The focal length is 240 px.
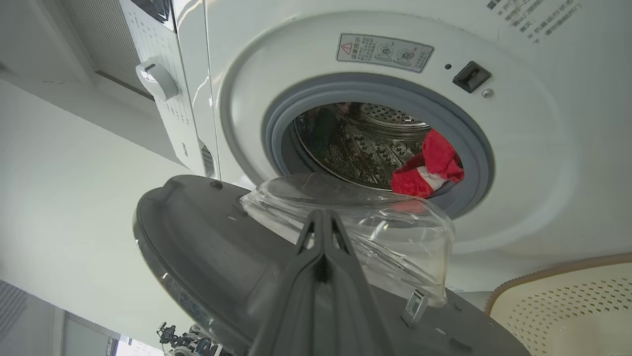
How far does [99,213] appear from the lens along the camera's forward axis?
110.2 cm

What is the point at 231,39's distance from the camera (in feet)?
0.760

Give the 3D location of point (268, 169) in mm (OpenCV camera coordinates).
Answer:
(-78, -13, 415)

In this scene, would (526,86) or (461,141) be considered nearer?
(526,86)

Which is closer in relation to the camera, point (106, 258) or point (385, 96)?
point (385, 96)

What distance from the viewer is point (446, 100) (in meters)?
0.218

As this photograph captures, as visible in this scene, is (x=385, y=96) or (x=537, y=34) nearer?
(x=537, y=34)

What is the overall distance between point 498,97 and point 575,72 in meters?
0.049

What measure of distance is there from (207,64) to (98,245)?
136.9 cm

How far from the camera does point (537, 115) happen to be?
0.198 m

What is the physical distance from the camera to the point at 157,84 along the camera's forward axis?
323 millimetres

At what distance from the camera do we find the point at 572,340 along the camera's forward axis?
0.381 metres

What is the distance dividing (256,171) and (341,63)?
263mm

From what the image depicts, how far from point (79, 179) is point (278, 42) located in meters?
1.318

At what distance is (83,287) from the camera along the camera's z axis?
1.253m

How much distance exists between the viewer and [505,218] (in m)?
0.328

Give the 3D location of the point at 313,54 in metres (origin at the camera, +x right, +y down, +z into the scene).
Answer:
(-0.001, -0.113, 0.224)

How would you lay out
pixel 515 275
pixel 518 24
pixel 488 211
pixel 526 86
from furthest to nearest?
pixel 515 275 > pixel 488 211 > pixel 526 86 > pixel 518 24

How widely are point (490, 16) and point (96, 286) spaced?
1.805 m

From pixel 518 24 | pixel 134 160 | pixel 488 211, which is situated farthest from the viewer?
pixel 134 160

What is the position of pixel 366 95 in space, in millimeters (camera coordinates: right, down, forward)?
(51, -81, 239)

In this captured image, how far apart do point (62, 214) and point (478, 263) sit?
1.644 m

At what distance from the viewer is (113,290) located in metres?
1.250
